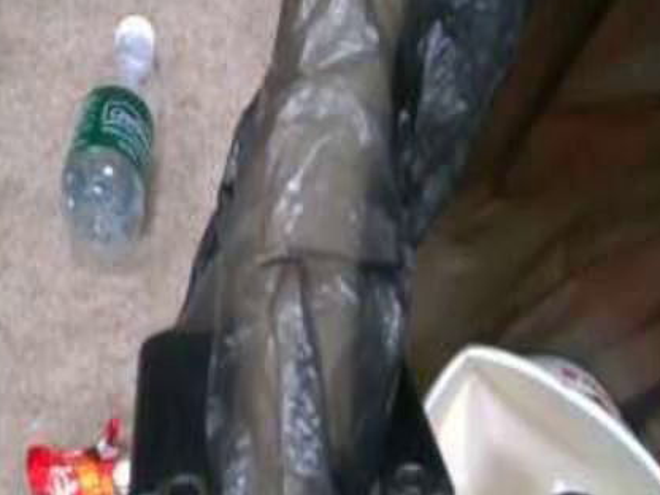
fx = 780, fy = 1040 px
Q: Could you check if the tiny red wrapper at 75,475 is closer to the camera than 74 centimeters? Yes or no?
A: Yes
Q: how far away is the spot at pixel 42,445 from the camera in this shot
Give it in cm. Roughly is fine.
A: 51
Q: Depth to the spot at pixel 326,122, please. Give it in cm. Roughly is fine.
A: 12
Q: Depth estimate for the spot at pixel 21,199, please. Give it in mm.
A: 602
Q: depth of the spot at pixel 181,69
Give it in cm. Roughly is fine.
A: 71
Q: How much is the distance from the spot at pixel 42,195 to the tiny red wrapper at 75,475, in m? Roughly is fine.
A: 0.20
